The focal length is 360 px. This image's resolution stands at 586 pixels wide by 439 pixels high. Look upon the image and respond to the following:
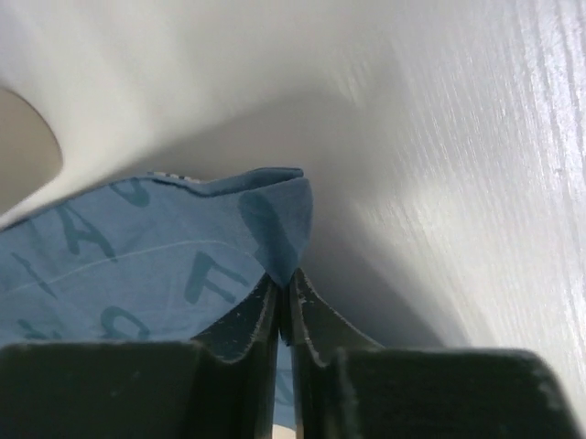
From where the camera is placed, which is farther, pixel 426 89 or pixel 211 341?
pixel 426 89

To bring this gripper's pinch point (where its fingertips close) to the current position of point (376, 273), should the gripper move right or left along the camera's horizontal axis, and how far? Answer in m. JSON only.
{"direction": "right", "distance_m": 0.047}

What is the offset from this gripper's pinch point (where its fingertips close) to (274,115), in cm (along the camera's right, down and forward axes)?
(-0.4, -6.7, 0.8)

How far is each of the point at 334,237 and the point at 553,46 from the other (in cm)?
11.1

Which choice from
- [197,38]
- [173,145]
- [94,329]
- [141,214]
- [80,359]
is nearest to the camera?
[80,359]

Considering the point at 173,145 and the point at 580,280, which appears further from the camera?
the point at 173,145

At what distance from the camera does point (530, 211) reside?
5.47 inches

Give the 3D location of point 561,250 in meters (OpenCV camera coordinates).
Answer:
(0.108, 0.011, 0.143)

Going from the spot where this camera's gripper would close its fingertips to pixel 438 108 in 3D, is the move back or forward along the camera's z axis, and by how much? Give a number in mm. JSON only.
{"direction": "back", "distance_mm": 18}

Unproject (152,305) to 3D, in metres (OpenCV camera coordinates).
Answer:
(-0.107, 0.063, 0.271)

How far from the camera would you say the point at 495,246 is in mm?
152

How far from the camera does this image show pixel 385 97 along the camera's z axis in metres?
0.136

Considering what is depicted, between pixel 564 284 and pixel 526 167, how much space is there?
0.058 meters

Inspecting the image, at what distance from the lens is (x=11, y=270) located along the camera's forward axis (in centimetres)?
32.7

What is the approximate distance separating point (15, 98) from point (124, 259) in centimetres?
11.7

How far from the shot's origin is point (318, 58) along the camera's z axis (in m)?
0.137

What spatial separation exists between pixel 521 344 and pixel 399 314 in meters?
0.059

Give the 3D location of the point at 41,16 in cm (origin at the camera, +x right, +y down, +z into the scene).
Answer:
(-12.3, -10.1, 17.4)

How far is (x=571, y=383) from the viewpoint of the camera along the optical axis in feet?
0.583

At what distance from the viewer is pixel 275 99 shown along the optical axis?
0.152 m

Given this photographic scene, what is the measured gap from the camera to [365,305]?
199 mm

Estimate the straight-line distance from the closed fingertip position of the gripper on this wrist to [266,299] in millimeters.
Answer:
45

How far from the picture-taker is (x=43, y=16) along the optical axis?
17.3cm

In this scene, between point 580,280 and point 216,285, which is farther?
point 216,285

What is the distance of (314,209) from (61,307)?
0.934ft

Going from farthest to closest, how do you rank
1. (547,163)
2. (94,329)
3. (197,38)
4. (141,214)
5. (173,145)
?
(94,329) → (141,214) → (173,145) → (197,38) → (547,163)

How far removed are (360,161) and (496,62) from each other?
0.059 meters
